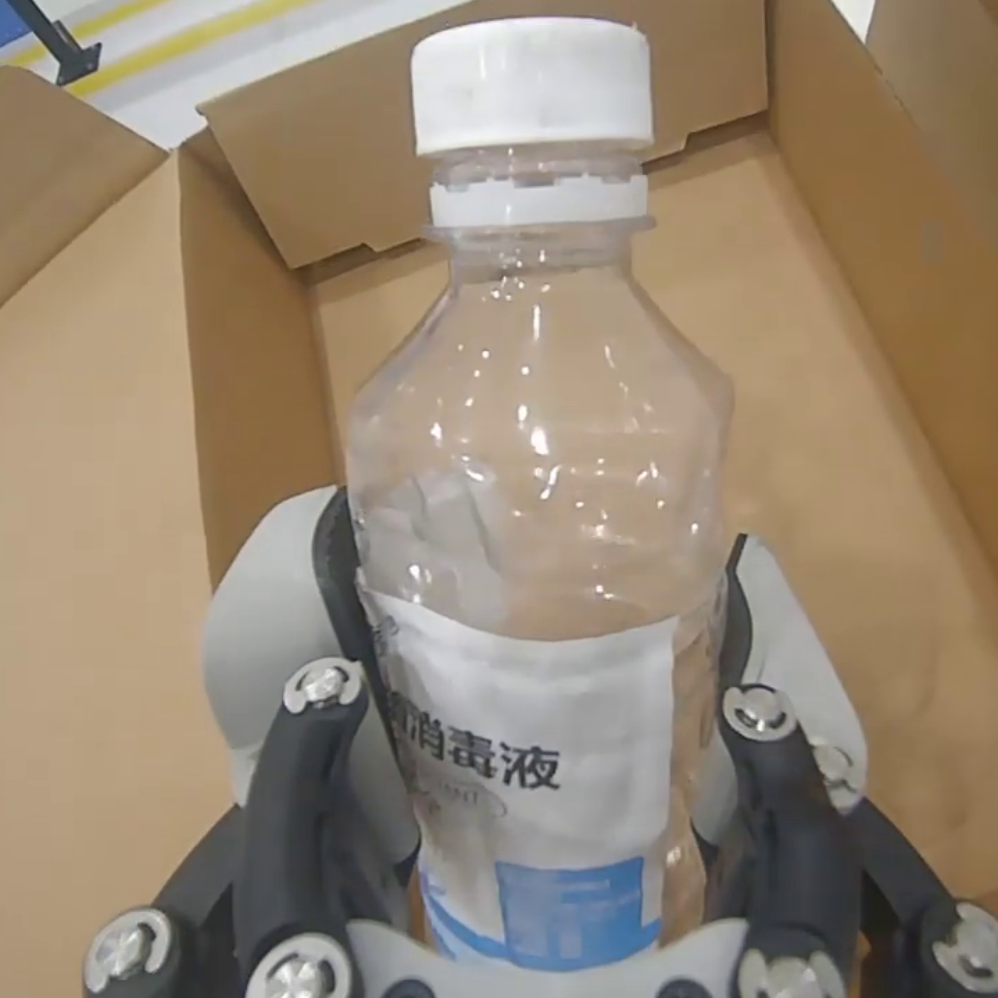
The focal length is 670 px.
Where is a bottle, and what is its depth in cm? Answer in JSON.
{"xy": [537, 450], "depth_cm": 9.0}
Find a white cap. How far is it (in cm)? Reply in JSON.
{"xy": [494, 83], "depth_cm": 8.4}
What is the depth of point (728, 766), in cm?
8.9
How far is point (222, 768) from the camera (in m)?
0.16
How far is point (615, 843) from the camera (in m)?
0.10
